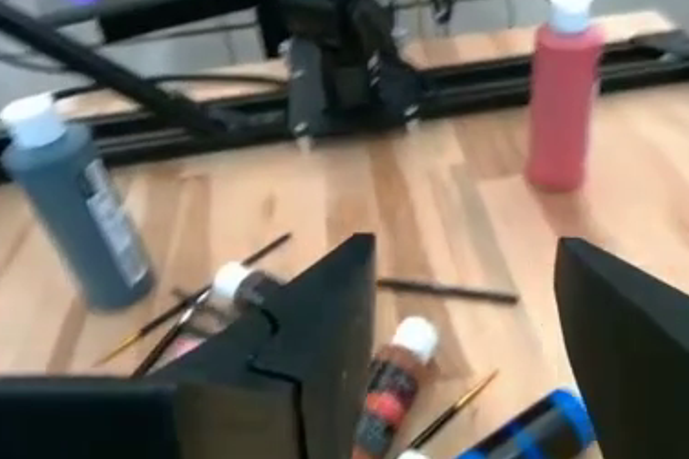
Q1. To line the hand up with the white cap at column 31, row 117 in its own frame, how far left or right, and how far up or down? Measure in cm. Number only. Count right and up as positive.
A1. [-23.5, -4.5]

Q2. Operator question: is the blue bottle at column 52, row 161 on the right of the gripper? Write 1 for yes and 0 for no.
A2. 0

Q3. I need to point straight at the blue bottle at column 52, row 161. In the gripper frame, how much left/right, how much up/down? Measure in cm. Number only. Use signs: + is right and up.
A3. [-22.5, -7.1]

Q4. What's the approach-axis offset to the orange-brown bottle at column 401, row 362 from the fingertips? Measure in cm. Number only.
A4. 18.8

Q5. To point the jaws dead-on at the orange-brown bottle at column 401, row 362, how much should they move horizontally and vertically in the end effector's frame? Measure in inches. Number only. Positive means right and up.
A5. [-0.7, -7.1]

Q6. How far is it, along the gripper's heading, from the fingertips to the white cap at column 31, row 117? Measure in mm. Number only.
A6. 239

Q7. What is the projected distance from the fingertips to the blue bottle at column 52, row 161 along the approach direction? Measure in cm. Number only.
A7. 23.3

